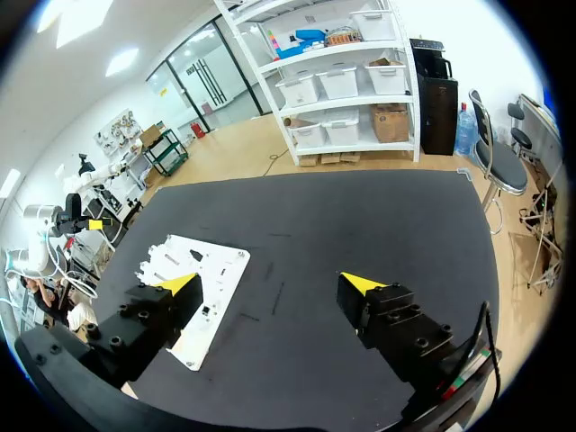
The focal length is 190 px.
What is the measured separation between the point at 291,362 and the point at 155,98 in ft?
16.239

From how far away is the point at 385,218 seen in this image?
0.965 feet

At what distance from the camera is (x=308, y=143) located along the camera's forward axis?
1.563 m

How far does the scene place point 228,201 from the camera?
1.650 feet

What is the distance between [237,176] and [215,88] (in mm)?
2320

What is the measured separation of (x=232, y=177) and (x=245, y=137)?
990 mm

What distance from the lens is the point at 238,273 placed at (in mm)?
329

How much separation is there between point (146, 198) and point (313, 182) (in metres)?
3.390

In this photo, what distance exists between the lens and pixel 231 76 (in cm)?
271.9

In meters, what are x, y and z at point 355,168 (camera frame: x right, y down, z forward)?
(0.617, -0.332, 1.402)

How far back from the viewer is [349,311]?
0.290 feet

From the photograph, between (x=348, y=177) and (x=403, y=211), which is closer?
(x=403, y=211)

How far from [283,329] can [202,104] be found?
13.431 feet

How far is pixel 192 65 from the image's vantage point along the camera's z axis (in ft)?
8.405

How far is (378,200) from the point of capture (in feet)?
1.065

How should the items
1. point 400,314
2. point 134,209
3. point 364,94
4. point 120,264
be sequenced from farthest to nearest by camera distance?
point 134,209 → point 364,94 → point 120,264 → point 400,314

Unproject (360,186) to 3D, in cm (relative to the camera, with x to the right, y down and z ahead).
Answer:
(17.0, -4.9, 36.3)

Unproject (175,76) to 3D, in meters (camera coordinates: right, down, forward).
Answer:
(-2.059, -2.696, 2.720)

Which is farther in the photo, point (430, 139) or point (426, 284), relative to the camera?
point (430, 139)

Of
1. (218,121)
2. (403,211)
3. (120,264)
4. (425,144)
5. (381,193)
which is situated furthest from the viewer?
(218,121)

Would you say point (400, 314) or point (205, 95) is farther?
point (205, 95)

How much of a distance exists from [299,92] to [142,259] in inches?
55.71

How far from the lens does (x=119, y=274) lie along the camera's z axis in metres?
0.499
